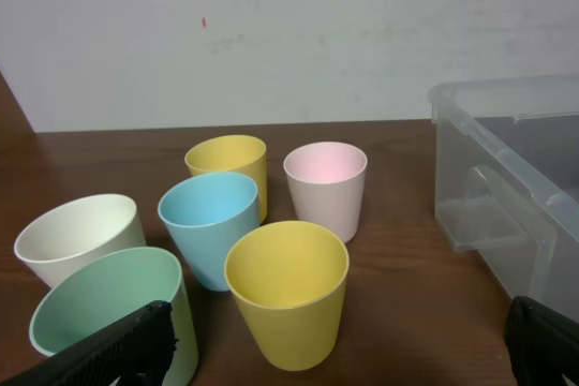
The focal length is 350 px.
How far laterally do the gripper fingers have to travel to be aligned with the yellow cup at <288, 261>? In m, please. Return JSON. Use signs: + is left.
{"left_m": 0.031}

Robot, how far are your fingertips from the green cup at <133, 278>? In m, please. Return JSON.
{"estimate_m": 0.193}

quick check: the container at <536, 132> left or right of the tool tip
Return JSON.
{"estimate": "right"}

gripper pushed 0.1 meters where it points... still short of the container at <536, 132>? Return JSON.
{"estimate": true}

